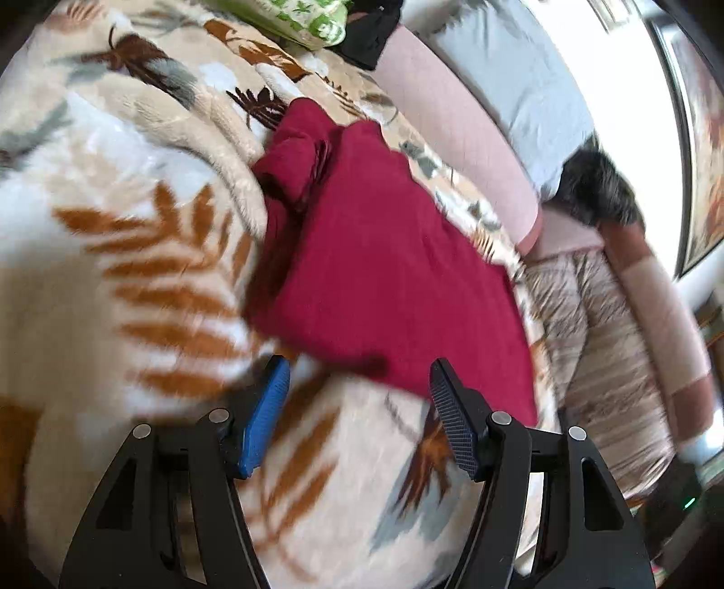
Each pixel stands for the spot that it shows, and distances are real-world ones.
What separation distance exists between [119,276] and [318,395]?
0.101 m

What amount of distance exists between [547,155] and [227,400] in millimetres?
938

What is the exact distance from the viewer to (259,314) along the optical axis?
0.378 feet

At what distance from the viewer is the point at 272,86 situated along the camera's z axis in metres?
0.207

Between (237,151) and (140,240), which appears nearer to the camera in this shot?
(140,240)

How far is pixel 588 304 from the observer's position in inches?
24.60

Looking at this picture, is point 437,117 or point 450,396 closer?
point 450,396

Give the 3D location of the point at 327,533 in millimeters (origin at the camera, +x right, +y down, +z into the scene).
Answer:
(-14, 108, 94)

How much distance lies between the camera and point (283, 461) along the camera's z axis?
3.86 inches

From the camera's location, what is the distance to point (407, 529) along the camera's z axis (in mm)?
123

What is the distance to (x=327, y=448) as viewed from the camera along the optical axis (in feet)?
0.377

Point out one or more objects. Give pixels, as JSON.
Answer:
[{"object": "garment", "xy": [384, 254]}]

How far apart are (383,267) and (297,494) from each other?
0.449 feet

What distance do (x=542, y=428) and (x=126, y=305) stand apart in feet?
1.759

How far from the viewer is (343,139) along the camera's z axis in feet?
0.622

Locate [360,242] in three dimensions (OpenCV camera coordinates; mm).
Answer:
(1, -33, 168)

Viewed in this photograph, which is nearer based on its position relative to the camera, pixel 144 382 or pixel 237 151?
pixel 144 382

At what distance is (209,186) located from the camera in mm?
108
